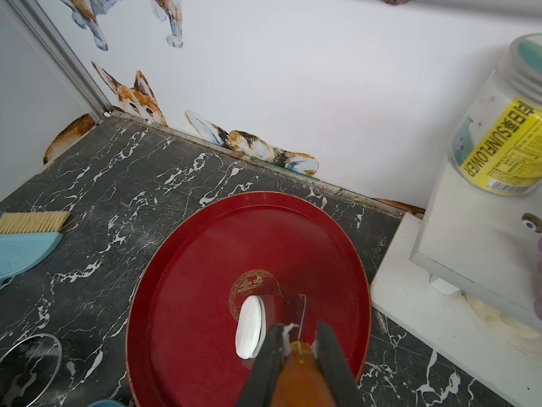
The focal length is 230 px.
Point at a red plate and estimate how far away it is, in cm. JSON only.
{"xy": [196, 282], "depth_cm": 32.9}
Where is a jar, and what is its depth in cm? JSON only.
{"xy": [541, 116], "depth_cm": 15.1}
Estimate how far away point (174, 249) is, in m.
0.347
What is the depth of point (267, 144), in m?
0.444
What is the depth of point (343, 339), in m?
0.284
